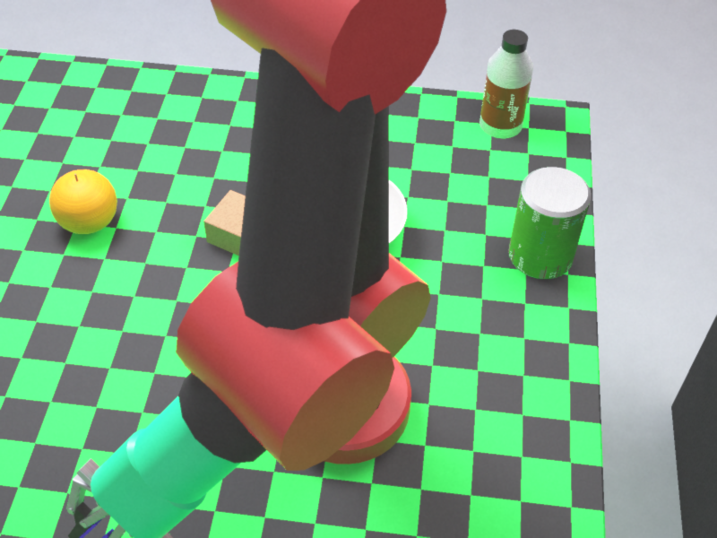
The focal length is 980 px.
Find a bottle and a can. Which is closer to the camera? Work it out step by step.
Bottle: at (506, 87), depth ≈ 118.4 cm
Can: at (548, 222), depth ≈ 102.8 cm
Compare the depths: 102.8 < 118.4
Closer to the camera: can
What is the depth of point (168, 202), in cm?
117.1
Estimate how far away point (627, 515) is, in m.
1.699
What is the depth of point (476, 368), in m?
1.026
